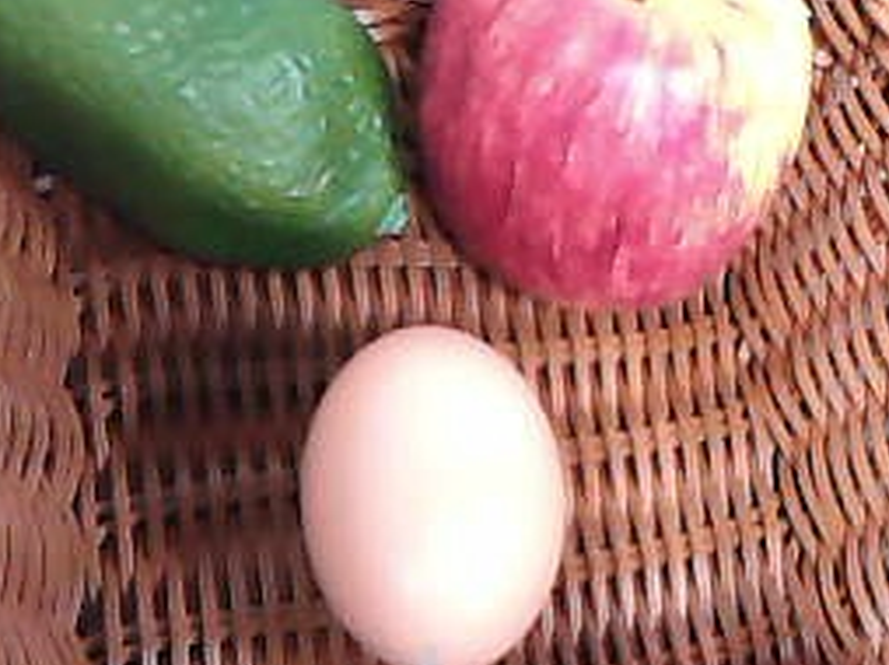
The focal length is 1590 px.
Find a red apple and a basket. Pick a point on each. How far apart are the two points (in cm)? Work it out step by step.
Red apple: pixel (614, 85), depth ~ 26.1 cm
Basket: pixel (68, 652), depth ~ 25.7 cm
Offset across the image ~ 12.7 cm
Depth offset = 26.1 - 25.7 = 0.4 cm
Straight-line distance = sqrt(offset across the image**2 + depth offset**2) = sqrt(12.7**2 + 0.4**2) = 12.7 cm
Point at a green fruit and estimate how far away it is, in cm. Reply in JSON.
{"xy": [138, 40], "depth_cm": 25.8}
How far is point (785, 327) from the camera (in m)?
0.319
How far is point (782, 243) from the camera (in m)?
0.321
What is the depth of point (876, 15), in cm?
30.9
